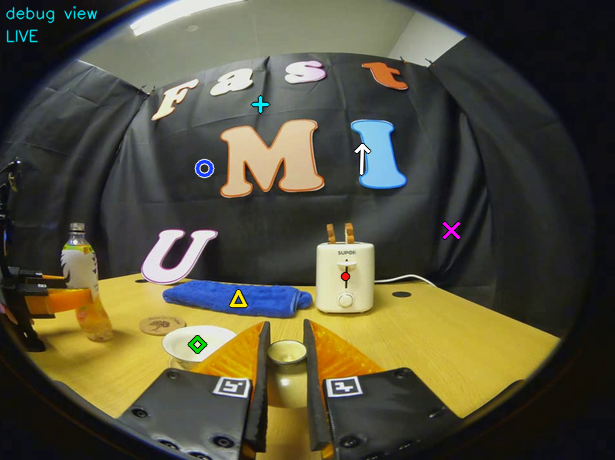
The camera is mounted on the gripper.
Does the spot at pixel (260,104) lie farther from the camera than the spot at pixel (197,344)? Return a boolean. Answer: true
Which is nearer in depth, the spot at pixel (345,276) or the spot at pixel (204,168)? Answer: Between the spot at pixel (204,168) and the spot at pixel (345,276), the nearer to the camera turns out to be the spot at pixel (345,276).
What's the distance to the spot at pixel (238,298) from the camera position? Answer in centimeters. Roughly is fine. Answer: From the viewpoint of this photo, the spot at pixel (238,298) is 46 centimetres away.
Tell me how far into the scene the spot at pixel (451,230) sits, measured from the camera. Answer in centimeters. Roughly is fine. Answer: The spot at pixel (451,230) lies at roughly 64 centimetres from the camera.
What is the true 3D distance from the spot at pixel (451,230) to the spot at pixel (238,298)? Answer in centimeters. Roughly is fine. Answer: The 3D distance between the spot at pixel (451,230) and the spot at pixel (238,298) comes to 76 centimetres.
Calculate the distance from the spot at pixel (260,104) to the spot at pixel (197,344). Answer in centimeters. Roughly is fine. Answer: The real-world distance between the spot at pixel (260,104) and the spot at pixel (197,344) is approximately 98 centimetres.
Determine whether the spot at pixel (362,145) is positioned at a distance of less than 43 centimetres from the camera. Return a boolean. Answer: false
